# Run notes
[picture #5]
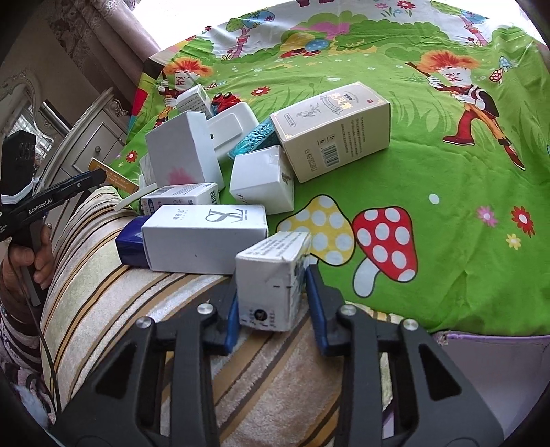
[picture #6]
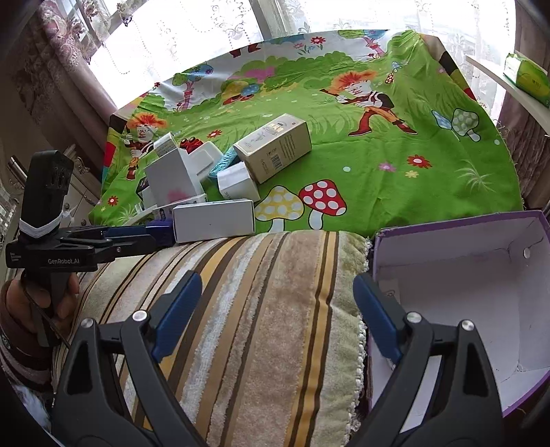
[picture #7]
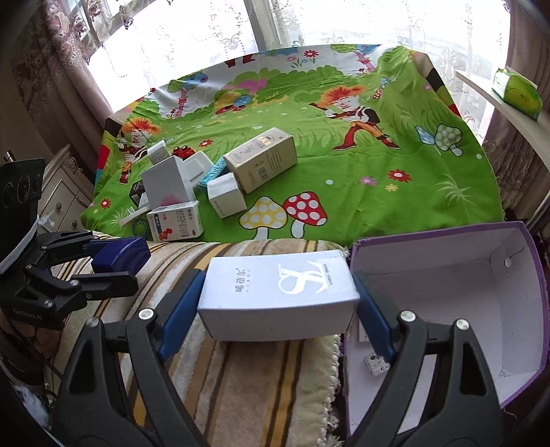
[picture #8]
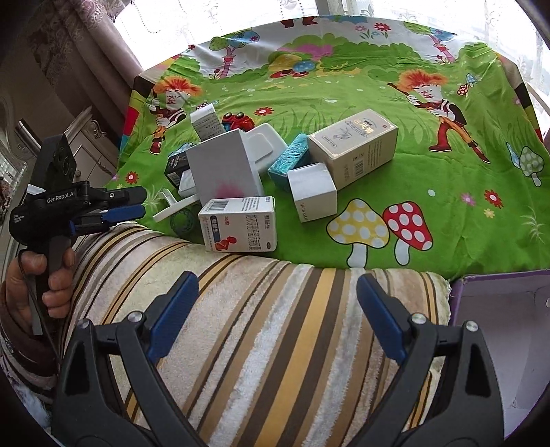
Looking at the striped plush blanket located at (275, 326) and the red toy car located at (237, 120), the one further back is the red toy car.
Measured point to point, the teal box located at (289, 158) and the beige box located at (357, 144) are 7.9 centimetres apart.
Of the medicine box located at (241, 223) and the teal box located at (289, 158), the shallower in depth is the medicine box.
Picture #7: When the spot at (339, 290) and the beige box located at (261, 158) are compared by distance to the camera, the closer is the spot at (339, 290).
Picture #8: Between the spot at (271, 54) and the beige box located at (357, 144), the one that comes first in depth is the beige box located at (357, 144).
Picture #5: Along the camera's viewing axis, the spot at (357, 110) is 14.2 centimetres out.
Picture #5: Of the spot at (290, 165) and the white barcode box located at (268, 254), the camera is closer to the white barcode box located at (268, 254).
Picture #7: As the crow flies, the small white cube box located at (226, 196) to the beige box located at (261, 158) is 7.1 centimetres.
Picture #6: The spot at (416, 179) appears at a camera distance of 21.9 centimetres.
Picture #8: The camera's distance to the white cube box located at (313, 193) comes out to 19.0 centimetres.
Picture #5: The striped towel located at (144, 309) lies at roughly 9.8 centimetres from the camera.
